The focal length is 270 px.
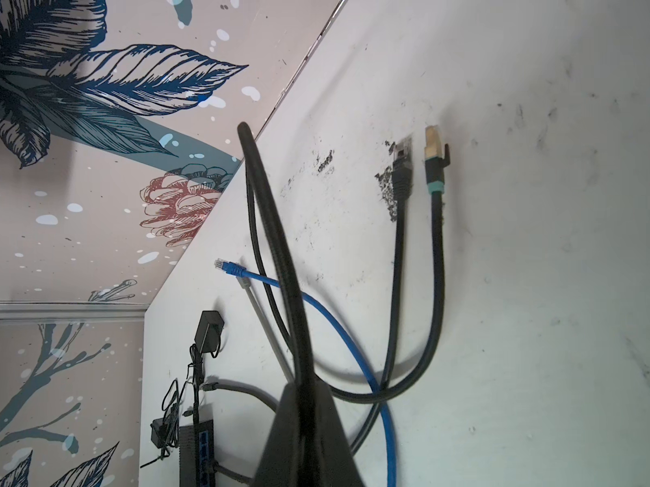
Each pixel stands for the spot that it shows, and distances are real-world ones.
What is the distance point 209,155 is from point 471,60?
41.0 centimetres

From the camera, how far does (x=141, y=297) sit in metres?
0.79

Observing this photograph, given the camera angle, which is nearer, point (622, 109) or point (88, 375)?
point (622, 109)

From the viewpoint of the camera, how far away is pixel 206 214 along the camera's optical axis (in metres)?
0.58

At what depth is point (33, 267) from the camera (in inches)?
22.21

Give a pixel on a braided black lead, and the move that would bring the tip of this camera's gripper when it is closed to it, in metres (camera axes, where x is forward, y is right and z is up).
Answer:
(282, 253), offset (-0.004, -0.007, 0.046)

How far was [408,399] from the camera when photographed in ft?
0.65

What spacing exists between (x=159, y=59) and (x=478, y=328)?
44.3 cm

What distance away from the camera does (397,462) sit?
0.20 metres

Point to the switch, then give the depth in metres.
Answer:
(192,455), 0.366 metres

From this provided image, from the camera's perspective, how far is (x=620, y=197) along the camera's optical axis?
0.455 ft

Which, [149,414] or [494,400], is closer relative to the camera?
[494,400]

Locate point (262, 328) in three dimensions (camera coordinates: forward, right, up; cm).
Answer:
(33.5, -7.9, -9.8)

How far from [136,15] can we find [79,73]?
0.353 ft

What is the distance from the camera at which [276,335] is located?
0.32 meters

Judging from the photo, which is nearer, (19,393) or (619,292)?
(619,292)

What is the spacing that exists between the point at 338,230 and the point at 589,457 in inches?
7.83

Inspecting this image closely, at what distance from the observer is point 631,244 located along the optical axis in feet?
0.44

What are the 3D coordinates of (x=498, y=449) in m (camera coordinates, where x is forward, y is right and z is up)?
(0.158, 0.094, -0.106)
